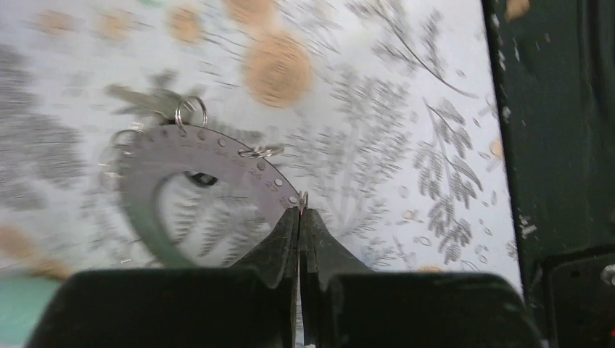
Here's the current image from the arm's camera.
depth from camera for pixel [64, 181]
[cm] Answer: 21.3 centimeters.
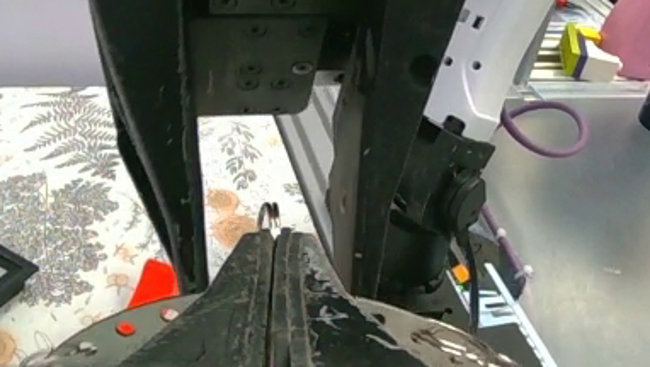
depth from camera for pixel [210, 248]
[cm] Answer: 57.0 centimeters.
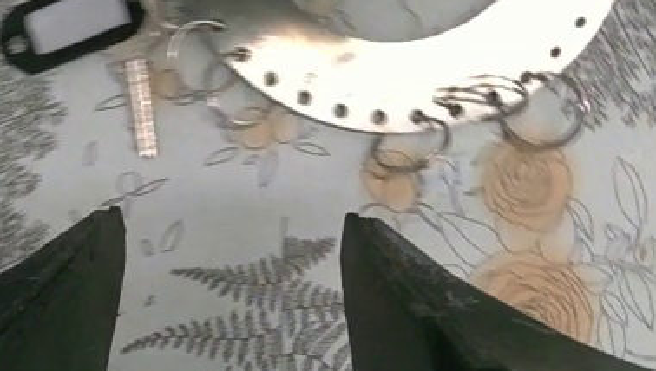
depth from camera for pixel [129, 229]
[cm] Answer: 22.3 centimeters.
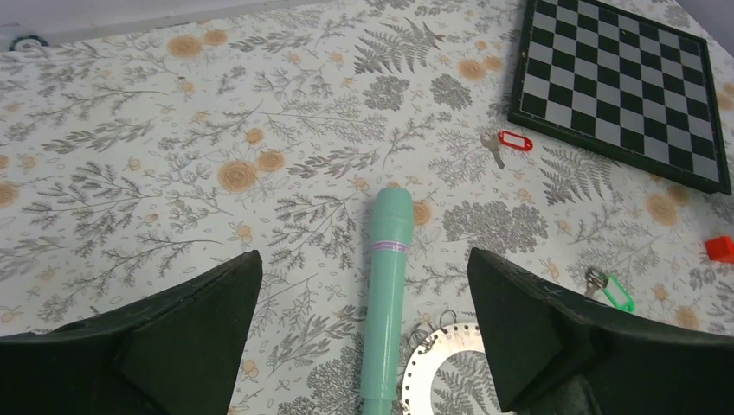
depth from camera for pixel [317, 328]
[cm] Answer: 35.7 centimeters.
